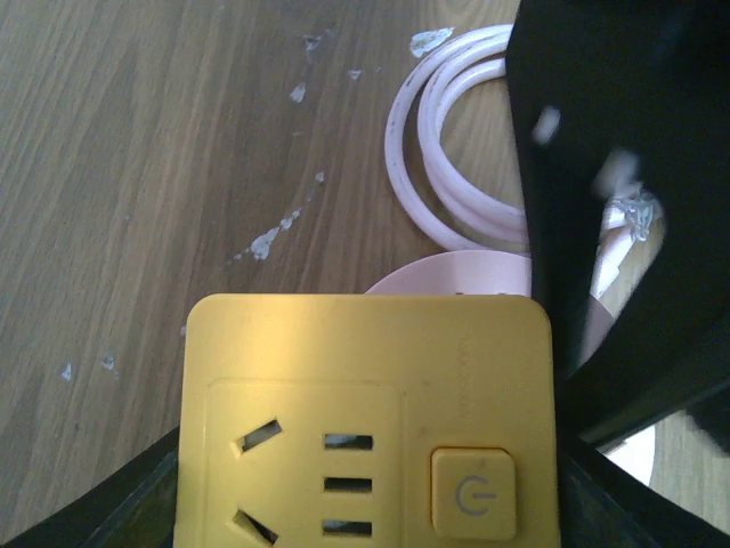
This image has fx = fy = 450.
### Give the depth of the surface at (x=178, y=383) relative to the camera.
About 16.0 cm.

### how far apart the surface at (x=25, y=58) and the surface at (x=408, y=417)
The distance is about 21.7 cm.

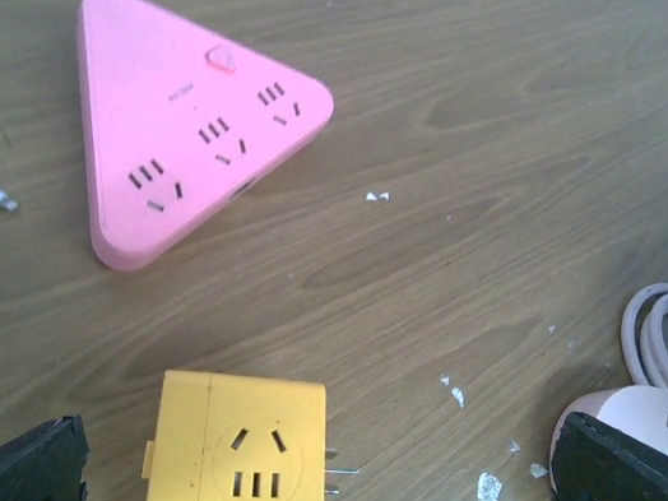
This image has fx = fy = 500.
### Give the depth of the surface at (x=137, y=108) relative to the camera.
About 23.0 cm.

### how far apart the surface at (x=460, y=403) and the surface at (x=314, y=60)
The distance is about 23.5 cm.

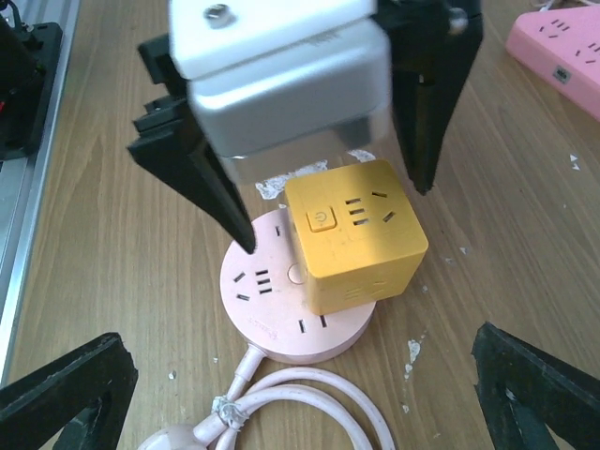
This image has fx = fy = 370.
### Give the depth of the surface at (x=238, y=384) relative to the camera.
About 21.5 cm.

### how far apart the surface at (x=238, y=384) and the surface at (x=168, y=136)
The distance is about 15.2 cm.

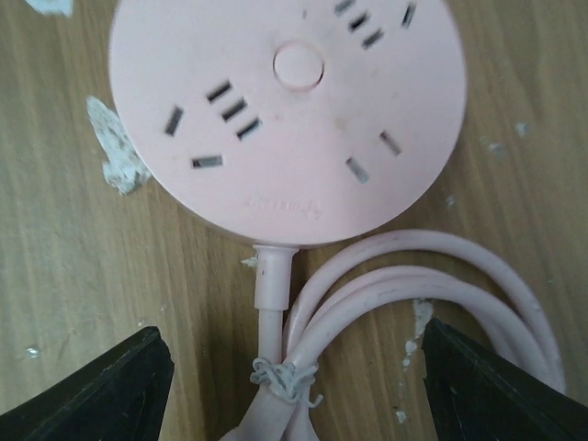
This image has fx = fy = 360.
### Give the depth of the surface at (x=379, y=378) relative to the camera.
About 12.3 cm.

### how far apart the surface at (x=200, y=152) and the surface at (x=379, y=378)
The distance is about 9.4 cm.

